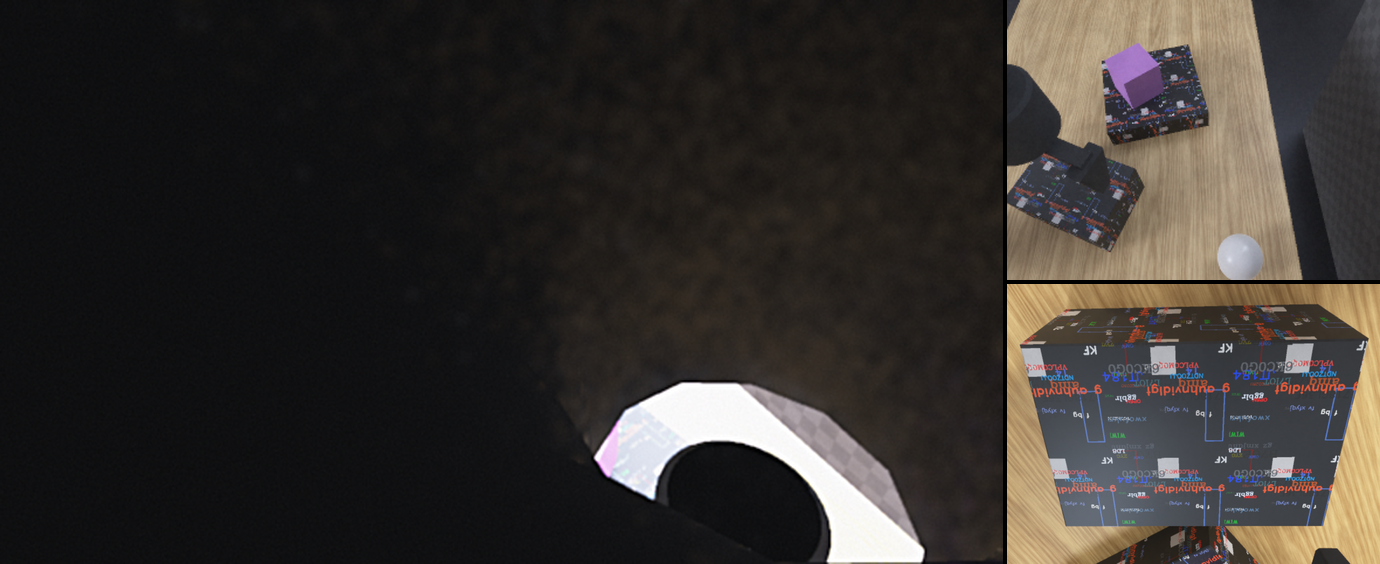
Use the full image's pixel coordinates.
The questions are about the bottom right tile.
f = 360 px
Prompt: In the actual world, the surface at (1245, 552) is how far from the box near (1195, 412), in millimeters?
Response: I get 174 mm.

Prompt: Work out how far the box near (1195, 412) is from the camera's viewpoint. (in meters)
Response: It's roughly 0.155 m from the lens.

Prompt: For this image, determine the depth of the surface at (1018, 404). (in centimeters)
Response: About 22.4 cm from the camera.

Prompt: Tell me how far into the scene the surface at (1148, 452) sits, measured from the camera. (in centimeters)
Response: 16.6 cm from the camera.

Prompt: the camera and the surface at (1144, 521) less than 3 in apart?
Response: no

